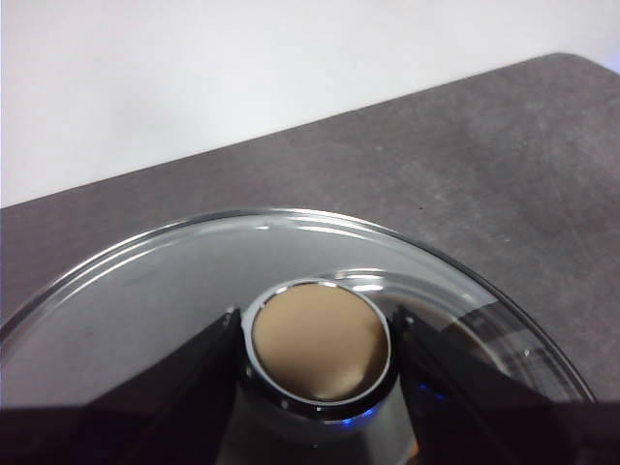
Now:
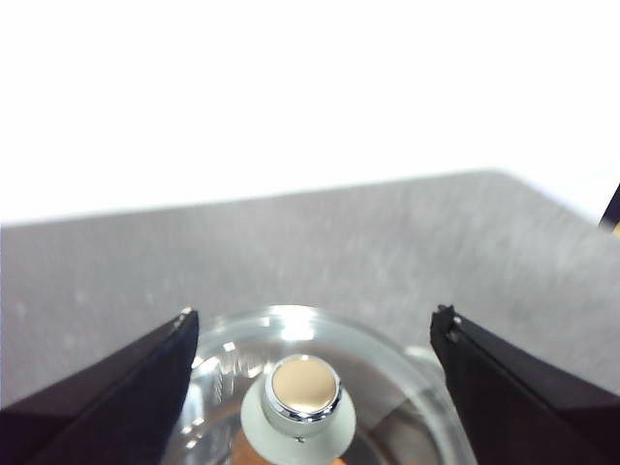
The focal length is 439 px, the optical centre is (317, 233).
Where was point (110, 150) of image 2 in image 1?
[152, 102]
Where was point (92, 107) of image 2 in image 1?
[126, 61]
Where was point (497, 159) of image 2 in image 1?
[563, 42]
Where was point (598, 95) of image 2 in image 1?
out of view
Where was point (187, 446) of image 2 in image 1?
hidden
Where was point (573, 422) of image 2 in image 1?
on the gripper
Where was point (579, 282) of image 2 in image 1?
out of view
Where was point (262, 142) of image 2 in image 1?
[300, 68]
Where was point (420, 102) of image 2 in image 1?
out of view
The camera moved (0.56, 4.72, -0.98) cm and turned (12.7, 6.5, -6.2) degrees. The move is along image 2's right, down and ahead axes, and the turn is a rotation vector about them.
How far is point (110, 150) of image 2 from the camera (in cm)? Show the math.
Match in image 1: (152, 102)
Lens distortion: small
Corrected for the turn = (152, 102) rotated by (-12.7, -6.5, 6.2) degrees = (112, 180)
Parallax in y = 180 - 150 = 30 px
Pixels from centre = 180 - 233 = -53 px
Depth = (focal length × move down - pixels from centre × move ahead) / parallax = (439 × 4.72 - (-53) × (-0.98)) / 30 = (2072.08 - 51.94) / 30 = 2020.14 / 30 = 67.3 cm
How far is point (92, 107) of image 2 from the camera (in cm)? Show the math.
Match in image 1: (126, 61)
Lens distortion: small
Corrected for the turn = (126, 61) rotated by (-12.7, -6.5, 6.2) degrees = (93, 138)
Parallax in y = 138 - 107 = 31 px
Pixels from centre = 138 - 233 = -95 px
Depth = (focal length × move down - pixels from centre × move ahead) / parallax = (439 × 4.72 - (-95) × (-0.98)) / 31 = (2072.08 - 93.1) / 31 = 1978.98 / 31 = 63.8 cm
